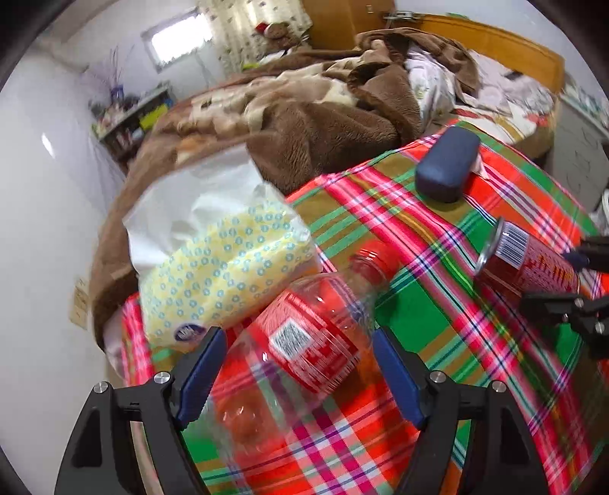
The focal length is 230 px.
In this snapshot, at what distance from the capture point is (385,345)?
97 mm

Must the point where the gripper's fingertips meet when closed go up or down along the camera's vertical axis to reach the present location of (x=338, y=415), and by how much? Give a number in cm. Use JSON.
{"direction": "down", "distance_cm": 7.9}

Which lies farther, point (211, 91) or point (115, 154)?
point (115, 154)

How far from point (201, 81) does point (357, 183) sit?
2247 millimetres

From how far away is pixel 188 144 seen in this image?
1.526ft

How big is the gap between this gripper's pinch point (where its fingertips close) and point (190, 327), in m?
0.105

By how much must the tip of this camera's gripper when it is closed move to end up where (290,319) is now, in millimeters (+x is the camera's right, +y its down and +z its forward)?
(-6, -5, -2)

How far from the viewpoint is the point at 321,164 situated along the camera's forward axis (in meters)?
0.306

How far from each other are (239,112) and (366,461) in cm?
78.1

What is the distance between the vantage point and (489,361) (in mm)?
135

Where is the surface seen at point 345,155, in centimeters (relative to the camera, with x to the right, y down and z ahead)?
(6.6, -16.6, 31.8)

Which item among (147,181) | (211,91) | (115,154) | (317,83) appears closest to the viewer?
(147,181)

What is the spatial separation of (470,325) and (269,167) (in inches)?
11.02

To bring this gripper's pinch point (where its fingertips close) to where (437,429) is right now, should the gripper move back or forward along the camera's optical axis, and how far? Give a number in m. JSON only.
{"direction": "back", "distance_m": 0.083}

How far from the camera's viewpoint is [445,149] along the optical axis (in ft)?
0.733

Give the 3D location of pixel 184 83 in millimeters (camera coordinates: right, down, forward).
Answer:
(-1069, -1670, 1438)

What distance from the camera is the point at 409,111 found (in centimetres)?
33.8

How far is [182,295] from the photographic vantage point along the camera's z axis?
175 millimetres

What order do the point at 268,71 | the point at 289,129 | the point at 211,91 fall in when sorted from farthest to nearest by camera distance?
1. the point at 211,91
2. the point at 268,71
3. the point at 289,129

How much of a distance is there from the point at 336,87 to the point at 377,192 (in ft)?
1.469

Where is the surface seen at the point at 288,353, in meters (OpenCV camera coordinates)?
(-0.007, 0.048, 0.125)

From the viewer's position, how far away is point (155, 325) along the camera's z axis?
0.176 m

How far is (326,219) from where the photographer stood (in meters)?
0.250

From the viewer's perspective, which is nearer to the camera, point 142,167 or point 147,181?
point 147,181

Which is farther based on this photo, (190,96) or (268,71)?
(190,96)

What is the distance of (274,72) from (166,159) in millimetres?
915

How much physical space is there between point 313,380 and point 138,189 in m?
0.511
